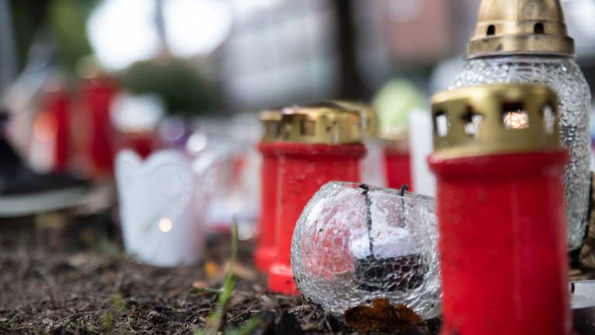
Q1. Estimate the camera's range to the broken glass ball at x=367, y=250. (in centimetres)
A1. 48.3 cm

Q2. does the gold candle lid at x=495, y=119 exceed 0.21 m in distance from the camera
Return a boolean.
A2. True

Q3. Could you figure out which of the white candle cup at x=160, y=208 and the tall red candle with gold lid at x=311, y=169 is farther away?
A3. The white candle cup

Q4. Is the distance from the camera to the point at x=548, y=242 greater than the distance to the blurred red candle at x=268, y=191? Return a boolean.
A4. False

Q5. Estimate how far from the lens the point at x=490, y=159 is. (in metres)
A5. 0.423 m

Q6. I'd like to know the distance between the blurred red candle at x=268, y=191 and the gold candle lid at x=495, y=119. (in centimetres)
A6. 28.7 cm

